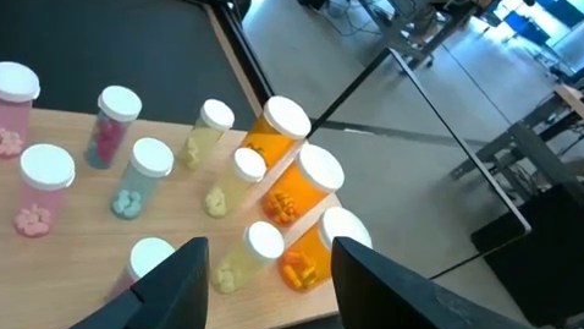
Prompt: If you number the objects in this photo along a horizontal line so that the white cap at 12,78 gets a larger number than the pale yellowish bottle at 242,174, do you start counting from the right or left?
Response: Right.

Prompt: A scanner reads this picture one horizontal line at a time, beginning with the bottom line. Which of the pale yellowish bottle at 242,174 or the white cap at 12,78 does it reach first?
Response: The pale yellowish bottle.

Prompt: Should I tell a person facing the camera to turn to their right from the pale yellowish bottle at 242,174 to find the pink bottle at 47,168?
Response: Yes.

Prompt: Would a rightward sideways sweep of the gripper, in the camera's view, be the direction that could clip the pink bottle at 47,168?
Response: No.

